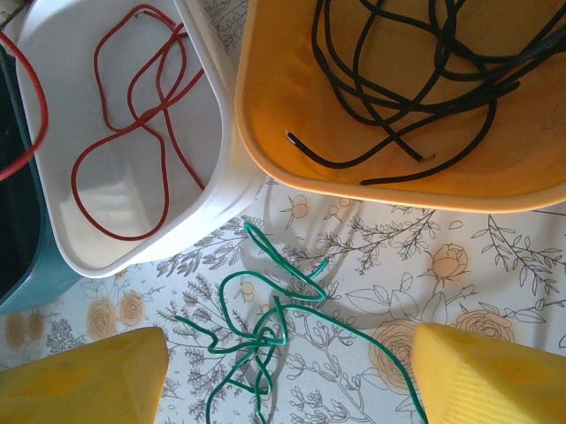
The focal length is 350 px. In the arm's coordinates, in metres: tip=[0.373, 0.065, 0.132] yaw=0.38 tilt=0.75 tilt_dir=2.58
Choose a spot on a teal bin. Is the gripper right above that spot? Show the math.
Teal bin: pixel (36, 276)
Spot straight below the gripper: (386, 299)
Gap right in the image ≈ -0.242 m
Gap up in the image ≈ 0.014 m
Image right, in the arm's axes = (cos(yaw), sin(yaw)) = (cos(0.38), sin(0.38)) = (0.929, 0.371)
Image up, in the arm's axes = (-sin(yaw), cos(yaw)) = (-0.371, 0.929)
Move = gap right · image right + gap up · image up = -0.242 · (0.929, 0.371) + 0.014 · (-0.371, 0.929) = (-0.230, -0.077) m
New position = tip + move = (0.373, 0.065) + (-0.230, -0.077) = (0.143, -0.012) m
Distance to move = √((-0.230)² + (-0.077)²) = 0.243 m
Lined up (within 0.02 m)? 0.243 ≥ 0.02, so no
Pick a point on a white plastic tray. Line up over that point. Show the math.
White plastic tray: pixel (120, 189)
Spot straight below the gripper: (386, 299)
Gap right in the image ≈ -0.217 m
Gap up in the image ≈ 0.085 m
Image right, in the arm's axes = (cos(yaw), sin(yaw)) = (cos(0.38), sin(0.38)) = (0.929, 0.371)
Image up, in the arm's axes = (-sin(yaw), cos(yaw)) = (-0.371, 0.929)
Move = gap right · image right + gap up · image up = -0.217 · (0.929, 0.371) + 0.085 · (-0.371, 0.929) = (-0.233, -0.002) m
New position = tip + move = (0.373, 0.065) + (-0.233, -0.002) = (0.140, 0.063) m
Distance to move = √((-0.233)² + (-0.002)²) = 0.233 m
Lined up to begin with (within 0.02 m)? 0.233 ≥ 0.02, so no
